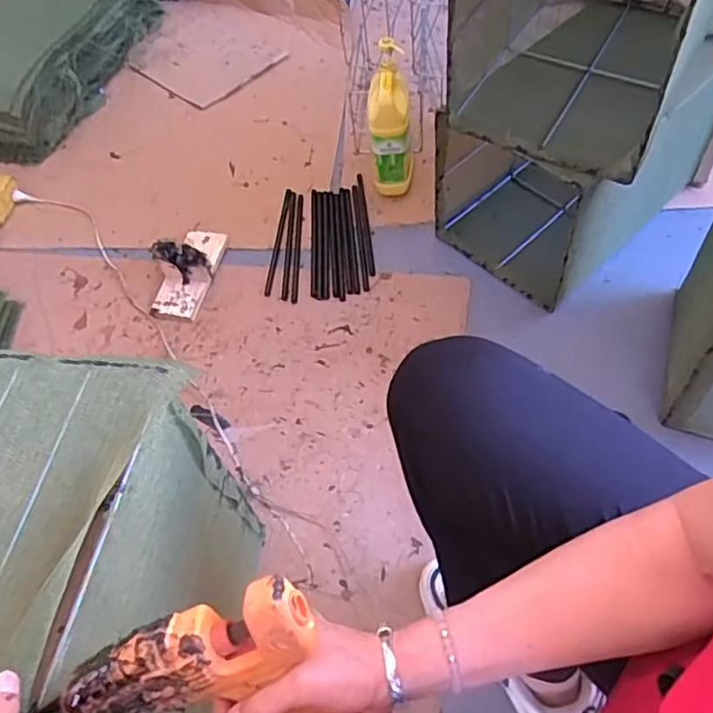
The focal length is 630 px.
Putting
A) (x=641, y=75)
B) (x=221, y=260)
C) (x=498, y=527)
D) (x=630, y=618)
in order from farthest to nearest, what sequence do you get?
(x=221, y=260), (x=641, y=75), (x=498, y=527), (x=630, y=618)

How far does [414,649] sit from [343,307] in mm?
733

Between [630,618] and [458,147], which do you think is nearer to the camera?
[630,618]

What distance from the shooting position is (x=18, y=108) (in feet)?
4.297

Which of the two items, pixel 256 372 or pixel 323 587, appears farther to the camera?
pixel 256 372

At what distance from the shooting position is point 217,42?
1555 mm

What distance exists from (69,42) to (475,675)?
1.492 metres

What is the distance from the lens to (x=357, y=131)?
4.194 feet

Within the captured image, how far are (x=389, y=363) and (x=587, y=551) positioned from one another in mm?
631

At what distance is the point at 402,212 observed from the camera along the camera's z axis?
1.183 m

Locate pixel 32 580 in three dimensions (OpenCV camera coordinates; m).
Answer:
(-0.230, 0.160, 0.452)

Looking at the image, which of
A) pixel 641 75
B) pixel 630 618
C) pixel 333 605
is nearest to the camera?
pixel 630 618

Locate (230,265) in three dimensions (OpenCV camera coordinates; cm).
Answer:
(-23.2, -16.7, 116.6)

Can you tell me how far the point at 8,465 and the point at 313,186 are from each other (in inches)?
34.09

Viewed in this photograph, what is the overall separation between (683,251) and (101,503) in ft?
3.279

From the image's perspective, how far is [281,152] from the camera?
1.321 m

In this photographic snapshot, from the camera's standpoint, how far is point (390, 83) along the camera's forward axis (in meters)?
1.061

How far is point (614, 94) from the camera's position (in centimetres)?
91.5

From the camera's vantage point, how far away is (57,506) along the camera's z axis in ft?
1.598

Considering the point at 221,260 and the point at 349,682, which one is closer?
the point at 349,682

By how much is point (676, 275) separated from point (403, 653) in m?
0.885

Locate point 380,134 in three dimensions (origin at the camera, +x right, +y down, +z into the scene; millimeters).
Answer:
(41, -382, 1084)

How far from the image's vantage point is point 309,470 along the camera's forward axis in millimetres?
922
